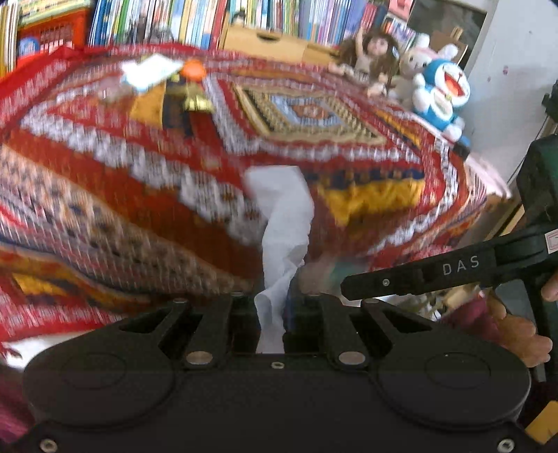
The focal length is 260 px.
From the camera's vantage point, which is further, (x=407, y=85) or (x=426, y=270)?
(x=407, y=85)

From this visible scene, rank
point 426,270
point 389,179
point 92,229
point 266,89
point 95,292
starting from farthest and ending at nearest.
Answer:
1. point 266,89
2. point 389,179
3. point 95,292
4. point 92,229
5. point 426,270

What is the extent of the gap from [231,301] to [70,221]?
0.141 m

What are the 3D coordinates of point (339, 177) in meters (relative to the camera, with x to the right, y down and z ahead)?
(0.062, -0.042, 0.251)

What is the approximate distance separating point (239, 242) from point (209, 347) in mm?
159

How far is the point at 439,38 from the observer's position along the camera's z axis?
2.052 ft

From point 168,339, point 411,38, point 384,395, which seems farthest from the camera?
point 411,38

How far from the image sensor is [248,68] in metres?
0.511

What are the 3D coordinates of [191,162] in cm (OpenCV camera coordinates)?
(-7.2, -4.8, 20.7)

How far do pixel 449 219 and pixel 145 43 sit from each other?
78.7 cm

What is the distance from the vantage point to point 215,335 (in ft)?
0.222

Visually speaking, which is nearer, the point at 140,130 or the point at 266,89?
the point at 140,130

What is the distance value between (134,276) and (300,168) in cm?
18.2

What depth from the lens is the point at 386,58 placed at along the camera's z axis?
630 millimetres

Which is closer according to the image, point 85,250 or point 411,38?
point 85,250

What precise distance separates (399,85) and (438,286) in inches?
34.40

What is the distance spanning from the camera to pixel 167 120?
24.8 cm

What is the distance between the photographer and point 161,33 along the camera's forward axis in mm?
505

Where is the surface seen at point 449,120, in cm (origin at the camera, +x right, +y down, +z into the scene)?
(49.4, -28.6, 59.0)

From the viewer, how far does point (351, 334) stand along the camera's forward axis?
70 millimetres

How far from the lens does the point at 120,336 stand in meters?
0.061

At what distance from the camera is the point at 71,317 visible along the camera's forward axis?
22.9cm

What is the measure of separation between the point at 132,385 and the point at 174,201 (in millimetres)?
149
